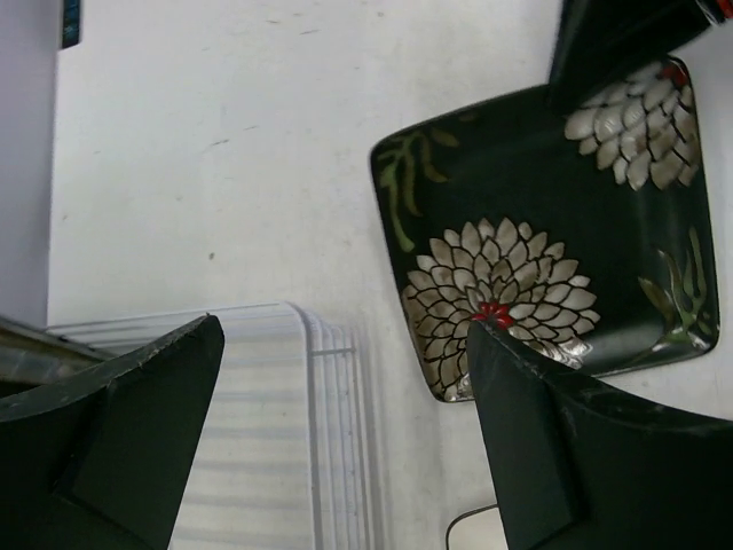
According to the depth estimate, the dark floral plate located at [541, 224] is 30 cm from the camera.
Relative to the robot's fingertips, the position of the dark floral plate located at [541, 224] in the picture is higher.
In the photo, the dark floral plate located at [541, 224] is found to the right of the gripper.
